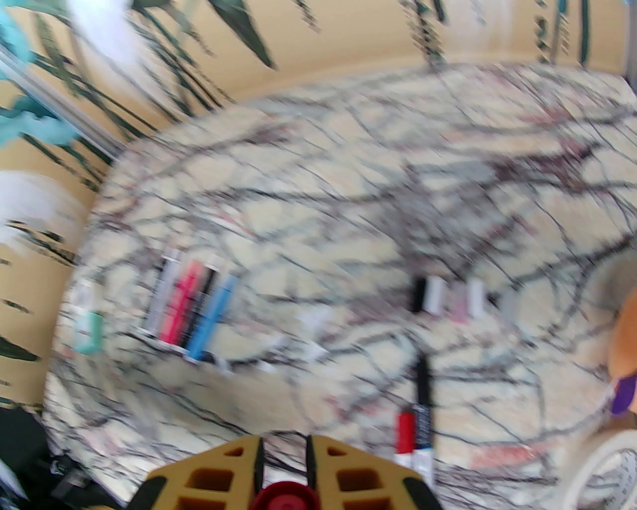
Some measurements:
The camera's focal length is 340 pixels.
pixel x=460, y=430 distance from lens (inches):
9.0
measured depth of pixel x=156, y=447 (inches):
14.3
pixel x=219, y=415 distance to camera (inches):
13.5
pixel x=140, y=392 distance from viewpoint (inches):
16.1
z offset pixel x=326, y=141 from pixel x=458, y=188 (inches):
4.3
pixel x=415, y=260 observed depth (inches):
12.3
